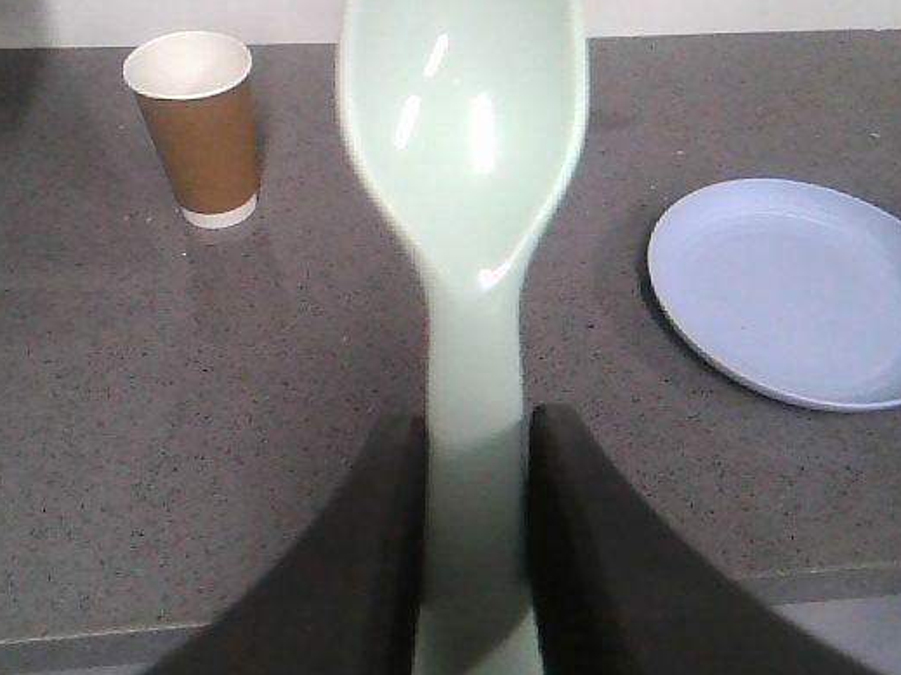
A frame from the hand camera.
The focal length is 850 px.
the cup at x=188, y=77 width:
7 cm.
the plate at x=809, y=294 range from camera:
64 cm.
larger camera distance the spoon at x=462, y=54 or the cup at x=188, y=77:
The cup.
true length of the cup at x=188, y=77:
14 cm.
